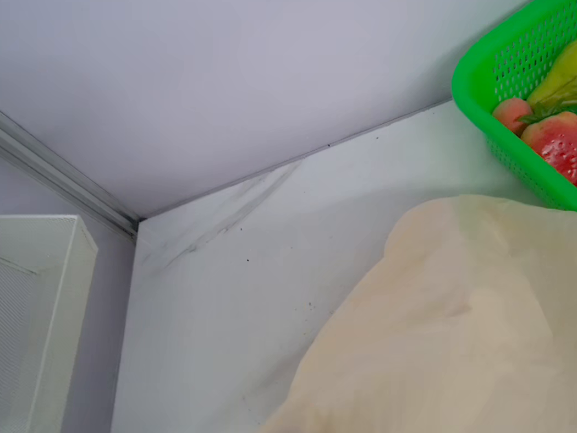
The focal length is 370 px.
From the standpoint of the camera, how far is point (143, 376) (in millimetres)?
498

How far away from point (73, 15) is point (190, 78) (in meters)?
0.127

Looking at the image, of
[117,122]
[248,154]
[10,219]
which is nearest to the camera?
[10,219]

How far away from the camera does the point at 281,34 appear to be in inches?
17.77

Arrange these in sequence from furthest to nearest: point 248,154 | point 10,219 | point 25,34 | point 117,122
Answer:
point 248,154
point 117,122
point 25,34
point 10,219

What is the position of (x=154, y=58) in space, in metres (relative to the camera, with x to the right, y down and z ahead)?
(-0.155, -0.171, 0.468)

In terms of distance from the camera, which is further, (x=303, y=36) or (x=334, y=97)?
(x=334, y=97)

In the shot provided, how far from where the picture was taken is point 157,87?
49.6cm

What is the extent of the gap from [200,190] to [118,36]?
0.805 ft

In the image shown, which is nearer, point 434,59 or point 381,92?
point 434,59

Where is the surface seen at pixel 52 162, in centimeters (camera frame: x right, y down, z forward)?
(-33.9, -6.9, 56.9)

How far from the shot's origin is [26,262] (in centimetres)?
44.3

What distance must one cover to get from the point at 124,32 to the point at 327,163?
0.282 meters

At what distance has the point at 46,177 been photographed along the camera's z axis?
1.874 feet

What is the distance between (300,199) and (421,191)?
0.540 ft

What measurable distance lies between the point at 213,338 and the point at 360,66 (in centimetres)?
37.5

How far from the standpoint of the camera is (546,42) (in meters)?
0.407

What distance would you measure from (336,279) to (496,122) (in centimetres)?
22.8

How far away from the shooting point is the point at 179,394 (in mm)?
462

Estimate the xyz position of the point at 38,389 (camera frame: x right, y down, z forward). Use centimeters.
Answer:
(-20.4, 13.4, 30.5)

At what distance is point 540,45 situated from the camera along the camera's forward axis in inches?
16.03

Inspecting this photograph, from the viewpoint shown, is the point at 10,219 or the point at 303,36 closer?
the point at 10,219

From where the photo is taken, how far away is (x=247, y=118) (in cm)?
53.6
